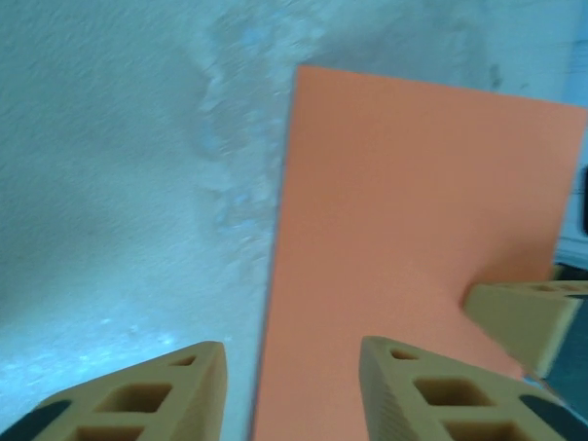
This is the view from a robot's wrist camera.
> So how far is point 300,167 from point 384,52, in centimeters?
8.9
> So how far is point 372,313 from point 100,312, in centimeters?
11.4
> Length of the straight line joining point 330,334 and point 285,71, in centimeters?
11.7
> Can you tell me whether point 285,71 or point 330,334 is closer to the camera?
point 285,71
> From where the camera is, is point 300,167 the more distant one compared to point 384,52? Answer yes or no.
no
